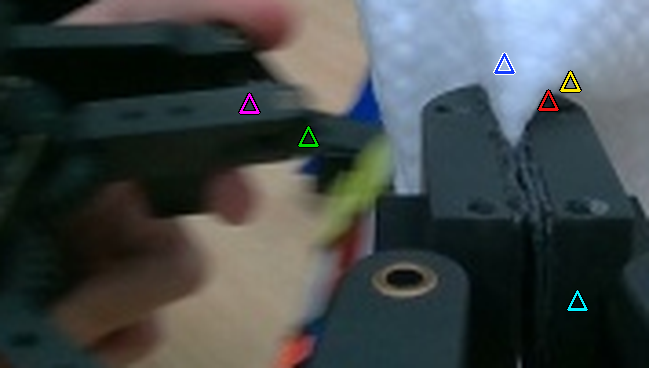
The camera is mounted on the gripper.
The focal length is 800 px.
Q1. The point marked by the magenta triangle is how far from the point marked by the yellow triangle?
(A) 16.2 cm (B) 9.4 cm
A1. (B) 9.4 cm

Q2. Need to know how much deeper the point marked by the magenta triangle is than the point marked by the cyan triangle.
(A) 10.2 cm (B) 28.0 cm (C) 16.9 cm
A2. (A) 10.2 cm

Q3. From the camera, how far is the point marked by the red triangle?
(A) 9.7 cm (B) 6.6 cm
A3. (A) 9.7 cm

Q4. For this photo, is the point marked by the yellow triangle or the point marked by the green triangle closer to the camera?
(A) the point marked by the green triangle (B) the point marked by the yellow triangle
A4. (B) the point marked by the yellow triangle

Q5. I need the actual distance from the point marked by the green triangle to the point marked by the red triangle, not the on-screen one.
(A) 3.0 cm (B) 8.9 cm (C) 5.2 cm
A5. (B) 8.9 cm

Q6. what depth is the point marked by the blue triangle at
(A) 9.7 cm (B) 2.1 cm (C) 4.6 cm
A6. (A) 9.7 cm

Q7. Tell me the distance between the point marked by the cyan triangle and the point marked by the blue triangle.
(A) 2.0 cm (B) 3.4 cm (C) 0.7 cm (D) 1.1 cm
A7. (B) 3.4 cm

